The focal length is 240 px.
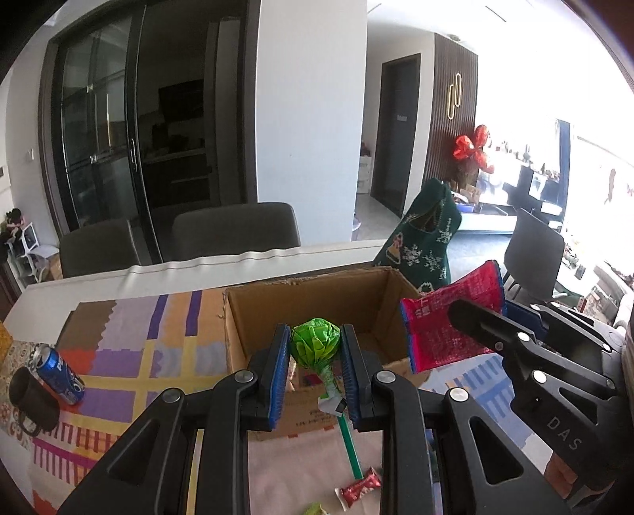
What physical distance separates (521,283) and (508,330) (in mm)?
1541

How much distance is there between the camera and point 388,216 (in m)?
2.964

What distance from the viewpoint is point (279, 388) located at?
8.5 centimetres

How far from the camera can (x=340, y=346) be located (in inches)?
4.43

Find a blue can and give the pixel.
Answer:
[59, 370]

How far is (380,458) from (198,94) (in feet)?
12.081

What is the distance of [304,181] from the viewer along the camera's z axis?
1.336 meters

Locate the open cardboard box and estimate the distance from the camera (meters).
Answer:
(253,316), 0.315 meters

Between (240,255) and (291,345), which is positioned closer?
(291,345)

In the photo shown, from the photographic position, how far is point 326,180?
1365 mm

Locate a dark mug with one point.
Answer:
(33,402)

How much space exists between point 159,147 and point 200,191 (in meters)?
0.967

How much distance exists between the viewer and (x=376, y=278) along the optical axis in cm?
34.0

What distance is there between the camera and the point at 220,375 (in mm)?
342

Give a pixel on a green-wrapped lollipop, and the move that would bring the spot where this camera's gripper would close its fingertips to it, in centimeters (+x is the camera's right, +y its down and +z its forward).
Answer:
(315, 343), offset (0.1, -0.1, -2.2)

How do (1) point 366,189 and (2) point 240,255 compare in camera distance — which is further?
(1) point 366,189

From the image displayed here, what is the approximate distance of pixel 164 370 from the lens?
0.330 metres

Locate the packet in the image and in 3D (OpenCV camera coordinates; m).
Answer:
(429, 333), at (0.080, 0.045, 0.152)

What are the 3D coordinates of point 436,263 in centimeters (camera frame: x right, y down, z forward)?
(22.1, -1.1, 40.0)

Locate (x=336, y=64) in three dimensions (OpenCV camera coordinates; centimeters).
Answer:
(12.1, -110.7, 96.8)

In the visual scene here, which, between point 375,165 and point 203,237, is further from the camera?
point 375,165

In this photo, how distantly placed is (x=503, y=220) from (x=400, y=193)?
1.450m
